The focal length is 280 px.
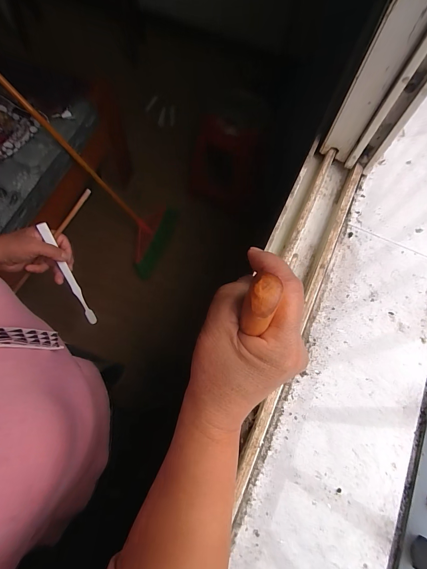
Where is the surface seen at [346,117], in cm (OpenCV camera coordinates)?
(17.2, -21.2, 40.9)

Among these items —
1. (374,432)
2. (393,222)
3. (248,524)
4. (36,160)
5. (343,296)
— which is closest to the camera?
(248,524)

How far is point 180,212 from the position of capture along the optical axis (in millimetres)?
1530

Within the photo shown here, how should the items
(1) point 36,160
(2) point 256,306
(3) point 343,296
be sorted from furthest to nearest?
(1) point 36,160 > (3) point 343,296 > (2) point 256,306

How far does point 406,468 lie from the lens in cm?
27.9

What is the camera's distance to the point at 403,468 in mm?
279

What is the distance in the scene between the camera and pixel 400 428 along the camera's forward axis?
296 mm

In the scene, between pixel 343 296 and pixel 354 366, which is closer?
pixel 354 366

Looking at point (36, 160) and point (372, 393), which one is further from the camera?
point (36, 160)

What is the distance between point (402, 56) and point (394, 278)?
236mm

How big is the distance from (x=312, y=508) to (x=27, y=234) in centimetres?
51.0

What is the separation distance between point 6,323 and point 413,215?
51.9 cm

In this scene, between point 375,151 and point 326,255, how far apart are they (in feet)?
0.56

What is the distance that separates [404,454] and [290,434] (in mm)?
126

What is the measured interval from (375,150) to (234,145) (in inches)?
39.55

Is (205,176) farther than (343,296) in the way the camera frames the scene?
Yes

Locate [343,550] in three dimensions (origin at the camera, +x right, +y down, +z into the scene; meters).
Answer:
(0.126, 0.259, 0.242)

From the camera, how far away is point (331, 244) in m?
0.38

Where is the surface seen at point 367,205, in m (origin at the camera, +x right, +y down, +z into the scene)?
(0.216, -0.105, 0.425)

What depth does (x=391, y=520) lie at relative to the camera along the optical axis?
0.26 meters

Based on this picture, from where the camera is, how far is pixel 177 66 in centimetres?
166.0

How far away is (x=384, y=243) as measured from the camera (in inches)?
15.79

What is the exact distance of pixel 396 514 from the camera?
0.850ft
